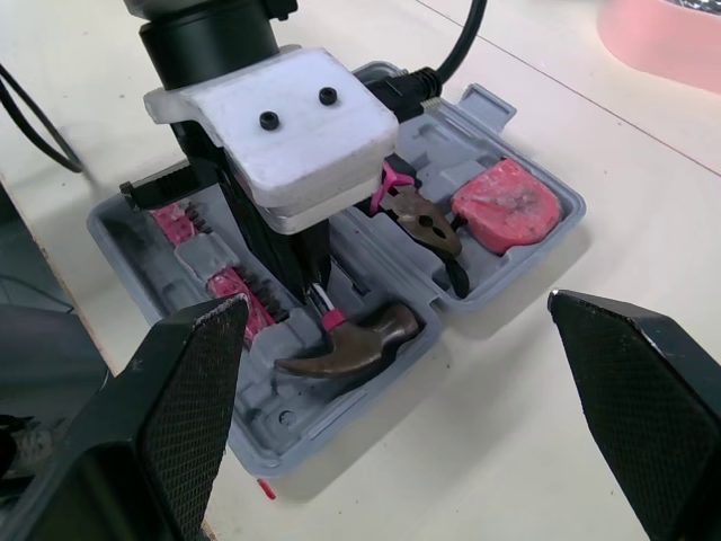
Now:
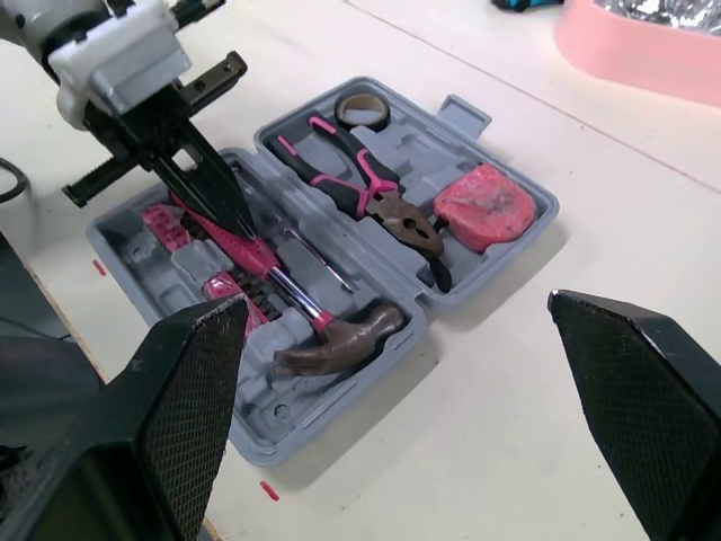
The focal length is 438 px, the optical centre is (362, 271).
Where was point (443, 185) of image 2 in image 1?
[462, 181]
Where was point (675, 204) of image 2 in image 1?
[709, 207]
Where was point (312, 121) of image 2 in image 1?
hidden
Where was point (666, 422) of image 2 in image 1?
on the gripper
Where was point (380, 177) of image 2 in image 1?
[395, 170]
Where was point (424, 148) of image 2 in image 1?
[442, 140]
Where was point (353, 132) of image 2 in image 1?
hidden
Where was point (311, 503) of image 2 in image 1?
[315, 517]
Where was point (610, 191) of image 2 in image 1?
[639, 191]
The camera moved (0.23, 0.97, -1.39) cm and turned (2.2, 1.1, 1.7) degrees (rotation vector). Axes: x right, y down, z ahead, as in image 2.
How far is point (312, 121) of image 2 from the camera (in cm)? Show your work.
In image 1: hidden, so can't triangulate
Depth ≈ 34.0 cm
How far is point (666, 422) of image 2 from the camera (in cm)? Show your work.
In image 1: it moves with the camera, so can't triangulate
Depth ≈ 6.5 cm
